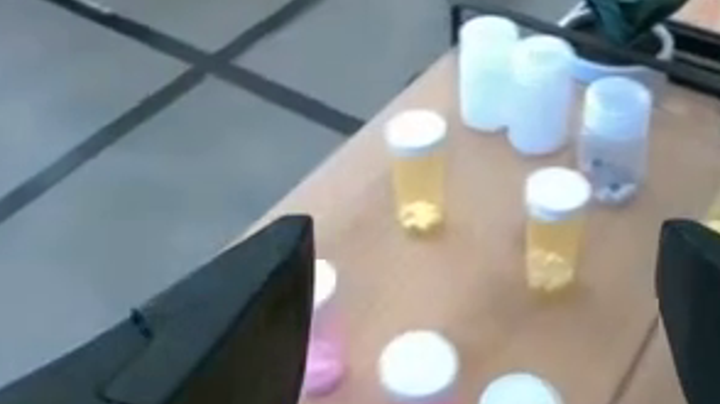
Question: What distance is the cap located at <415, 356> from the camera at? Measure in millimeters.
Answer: 277 millimeters.

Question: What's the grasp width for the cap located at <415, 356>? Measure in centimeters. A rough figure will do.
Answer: 3 centimeters.

